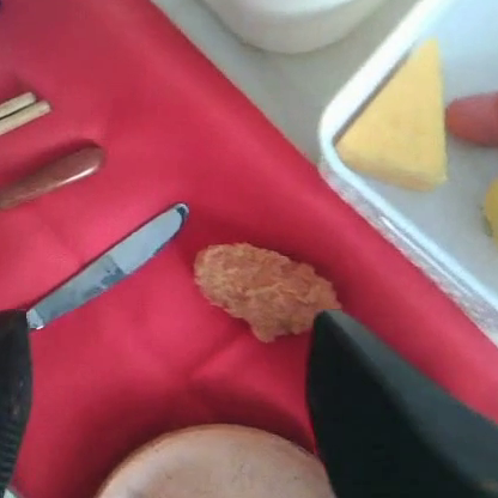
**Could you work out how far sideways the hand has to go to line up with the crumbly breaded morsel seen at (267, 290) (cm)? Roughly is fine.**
5 centimetres right or so.

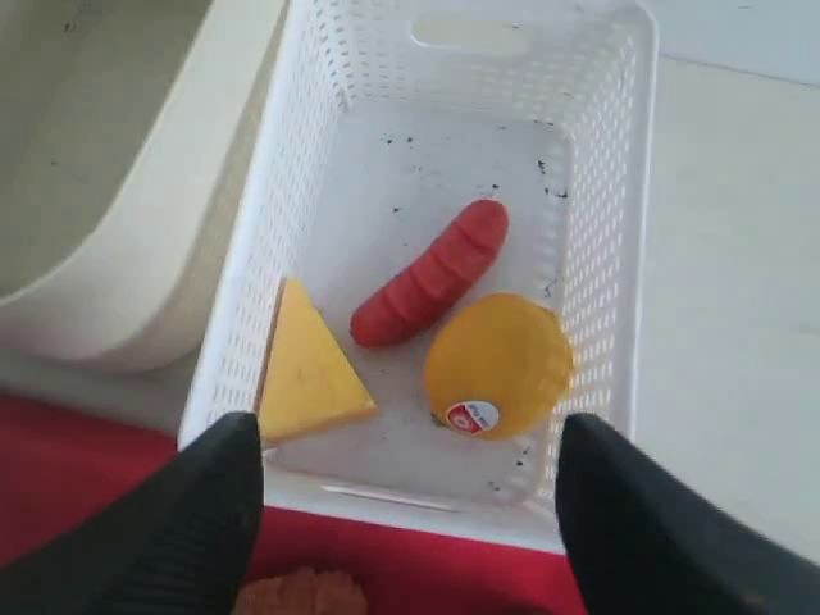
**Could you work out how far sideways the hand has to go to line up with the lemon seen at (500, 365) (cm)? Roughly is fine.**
4 centimetres right or so.

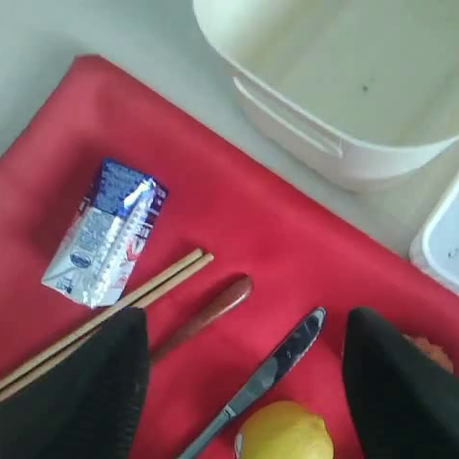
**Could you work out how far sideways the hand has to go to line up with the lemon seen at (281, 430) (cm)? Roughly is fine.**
2 centimetres right or so.

